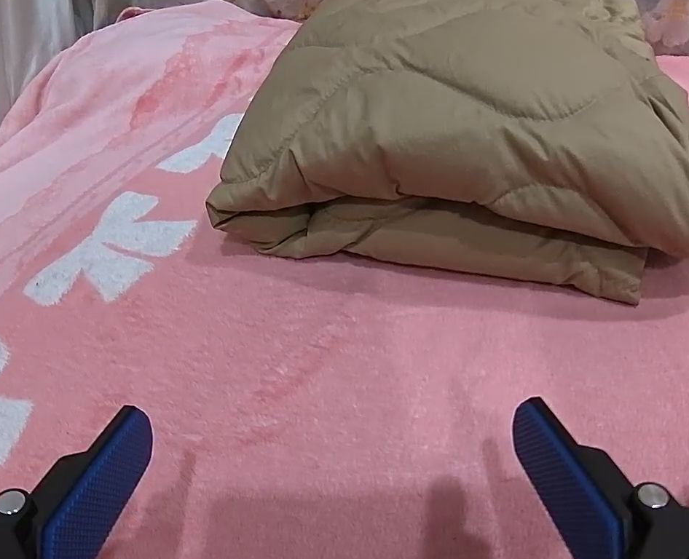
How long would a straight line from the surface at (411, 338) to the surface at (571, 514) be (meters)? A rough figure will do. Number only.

0.12

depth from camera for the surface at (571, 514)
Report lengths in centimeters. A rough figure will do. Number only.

8

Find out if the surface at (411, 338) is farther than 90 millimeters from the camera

yes

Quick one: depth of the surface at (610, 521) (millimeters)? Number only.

63

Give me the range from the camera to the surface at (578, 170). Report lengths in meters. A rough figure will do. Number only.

0.15

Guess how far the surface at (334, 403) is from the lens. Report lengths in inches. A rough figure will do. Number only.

7

